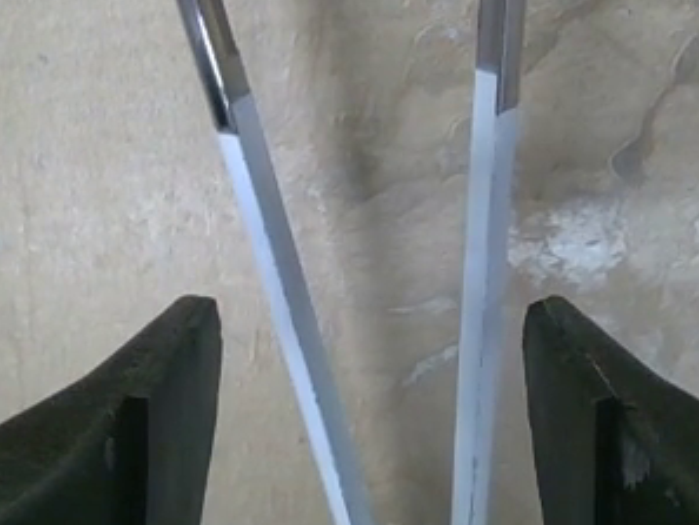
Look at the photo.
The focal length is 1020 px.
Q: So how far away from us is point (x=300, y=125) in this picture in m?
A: 0.197 meters, roughly.
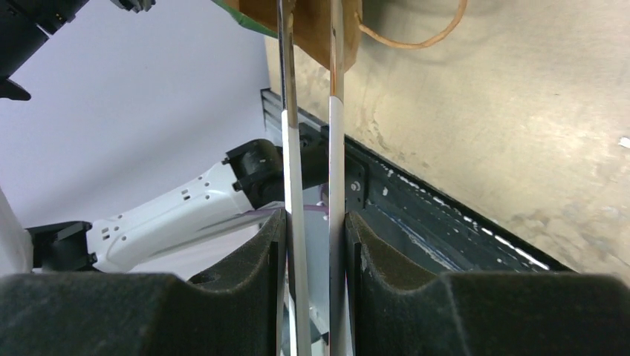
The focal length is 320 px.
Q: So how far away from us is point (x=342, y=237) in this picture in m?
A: 0.129 meters, roughly.
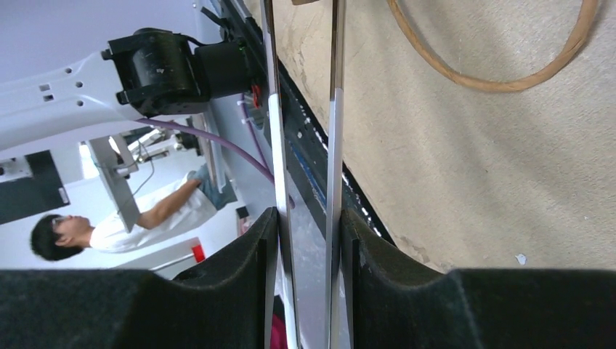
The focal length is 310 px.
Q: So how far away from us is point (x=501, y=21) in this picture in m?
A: 0.124 meters, roughly.
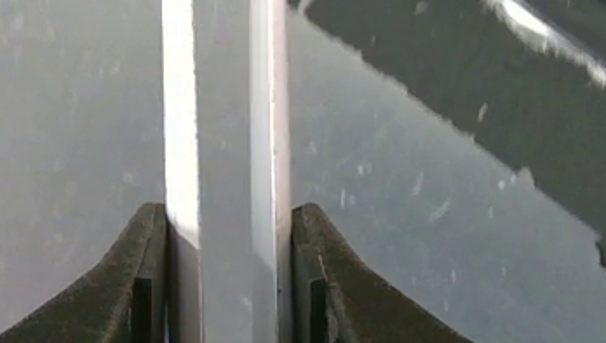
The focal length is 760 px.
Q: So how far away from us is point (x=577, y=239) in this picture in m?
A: 0.300 meters, roughly.
